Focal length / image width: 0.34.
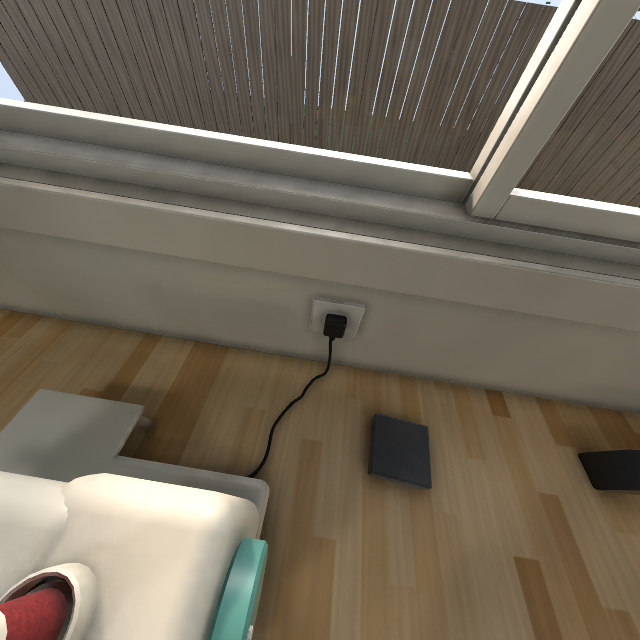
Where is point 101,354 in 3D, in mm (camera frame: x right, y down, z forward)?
(-454, 72, 501)

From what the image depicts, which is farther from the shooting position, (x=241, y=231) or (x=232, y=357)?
(x=232, y=357)

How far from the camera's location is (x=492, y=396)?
0.528 meters

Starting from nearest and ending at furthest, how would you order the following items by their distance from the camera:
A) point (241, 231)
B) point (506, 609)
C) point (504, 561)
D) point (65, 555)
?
point (65, 555) < point (241, 231) < point (506, 609) < point (504, 561)

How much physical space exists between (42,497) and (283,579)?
1.056ft

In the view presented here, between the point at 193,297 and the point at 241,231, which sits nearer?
the point at 241,231

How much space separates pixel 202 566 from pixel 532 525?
519 mm

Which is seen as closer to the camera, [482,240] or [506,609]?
[482,240]

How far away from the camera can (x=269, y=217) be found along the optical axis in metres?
0.296

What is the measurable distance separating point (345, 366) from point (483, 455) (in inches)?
11.95

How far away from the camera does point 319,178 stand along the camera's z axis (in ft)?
1.047

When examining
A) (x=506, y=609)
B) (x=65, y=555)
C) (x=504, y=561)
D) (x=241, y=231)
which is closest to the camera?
(x=65, y=555)

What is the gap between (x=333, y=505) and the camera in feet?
1.258

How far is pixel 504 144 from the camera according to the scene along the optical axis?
0.252 meters

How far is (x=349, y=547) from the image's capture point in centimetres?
35.5

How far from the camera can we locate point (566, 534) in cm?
38.9

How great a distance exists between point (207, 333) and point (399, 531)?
1.611ft

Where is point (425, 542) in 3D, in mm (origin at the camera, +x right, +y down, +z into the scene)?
(160, 338, 366)

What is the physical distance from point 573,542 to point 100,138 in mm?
913

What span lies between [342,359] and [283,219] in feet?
1.068

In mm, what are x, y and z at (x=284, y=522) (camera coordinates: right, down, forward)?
(-54, 307, 365)

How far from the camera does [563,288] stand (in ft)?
0.968

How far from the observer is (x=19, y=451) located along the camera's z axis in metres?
0.331
